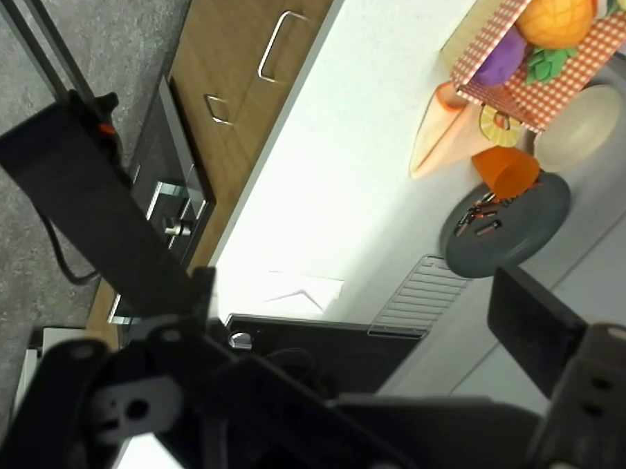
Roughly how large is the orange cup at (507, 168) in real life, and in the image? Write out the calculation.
Physical span ≈ 8.1 cm
Endpoints: (496, 146), (520, 194)
Span in the image = √((520 − 496)² + (194 − 146)²) = 54 px
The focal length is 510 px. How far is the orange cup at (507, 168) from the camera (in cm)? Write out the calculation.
Depth = focal length × physical span ÷ span in the image = 510 × 8.1 ÷ 54 = 76.5 cm
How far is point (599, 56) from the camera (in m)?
0.605
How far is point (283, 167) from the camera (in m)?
0.743
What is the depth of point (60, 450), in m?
0.082
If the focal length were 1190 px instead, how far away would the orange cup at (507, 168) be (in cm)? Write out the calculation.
Depth = focal length × physical span ÷ span in the image = 1190 × 8.1 ÷ 54 = 178.5 cm
